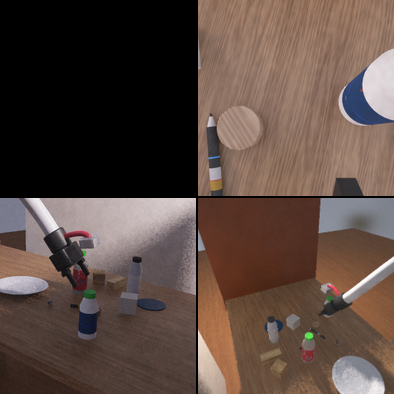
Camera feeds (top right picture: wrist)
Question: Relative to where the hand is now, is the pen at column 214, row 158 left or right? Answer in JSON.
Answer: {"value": "left"}

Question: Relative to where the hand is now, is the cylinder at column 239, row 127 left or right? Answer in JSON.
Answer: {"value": "left"}

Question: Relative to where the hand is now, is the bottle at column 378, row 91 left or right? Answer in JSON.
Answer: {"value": "right"}

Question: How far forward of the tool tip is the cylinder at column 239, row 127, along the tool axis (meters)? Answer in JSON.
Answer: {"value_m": 0.09}

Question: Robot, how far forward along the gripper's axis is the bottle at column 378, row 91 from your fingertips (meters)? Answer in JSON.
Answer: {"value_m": 0.04}

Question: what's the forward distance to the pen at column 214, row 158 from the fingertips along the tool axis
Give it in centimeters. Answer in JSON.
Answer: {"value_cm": 8}

